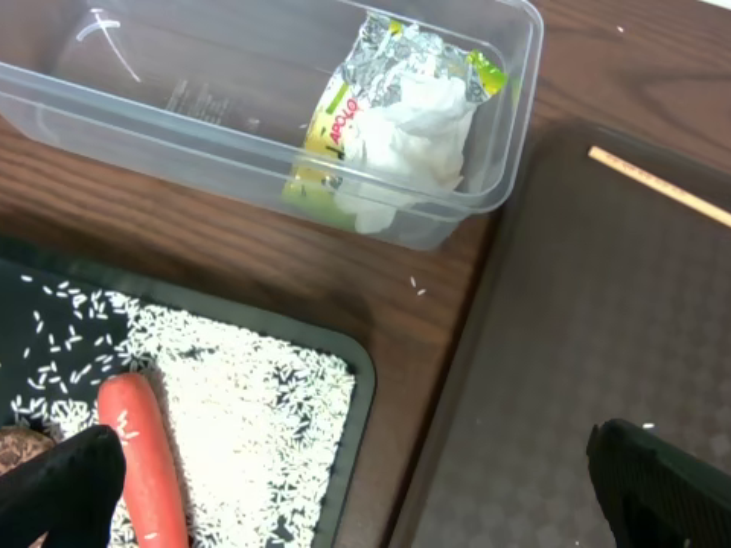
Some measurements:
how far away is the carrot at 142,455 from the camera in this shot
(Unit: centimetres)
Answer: 25.0 cm
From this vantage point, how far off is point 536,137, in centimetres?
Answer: 35.9 cm
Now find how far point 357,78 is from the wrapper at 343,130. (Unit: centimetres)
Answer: 3.1 cm
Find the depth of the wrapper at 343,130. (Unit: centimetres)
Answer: 29.2 cm
